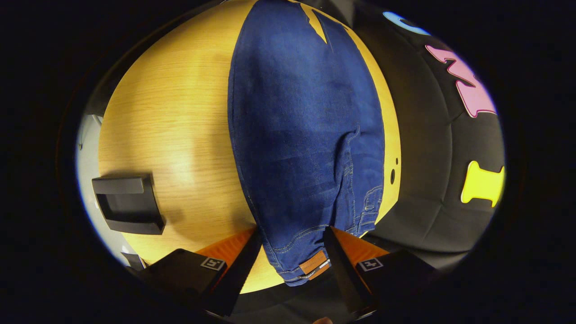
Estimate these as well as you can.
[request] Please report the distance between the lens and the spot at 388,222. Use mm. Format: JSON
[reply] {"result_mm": 476}
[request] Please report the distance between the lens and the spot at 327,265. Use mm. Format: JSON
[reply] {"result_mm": 155}
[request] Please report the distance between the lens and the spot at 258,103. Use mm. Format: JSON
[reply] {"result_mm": 120}
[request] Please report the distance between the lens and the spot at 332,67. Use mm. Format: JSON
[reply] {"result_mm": 174}
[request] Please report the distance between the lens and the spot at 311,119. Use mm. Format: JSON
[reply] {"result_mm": 153}
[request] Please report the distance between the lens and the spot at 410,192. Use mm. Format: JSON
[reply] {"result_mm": 395}
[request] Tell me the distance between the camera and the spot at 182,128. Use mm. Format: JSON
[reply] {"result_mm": 89}
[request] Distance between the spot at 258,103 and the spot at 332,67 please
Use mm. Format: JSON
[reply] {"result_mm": 161}
